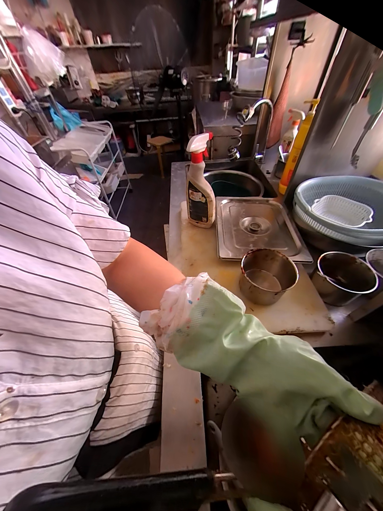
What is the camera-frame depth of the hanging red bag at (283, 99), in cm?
85.4
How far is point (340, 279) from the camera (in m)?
0.426
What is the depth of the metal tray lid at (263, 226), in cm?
61.5
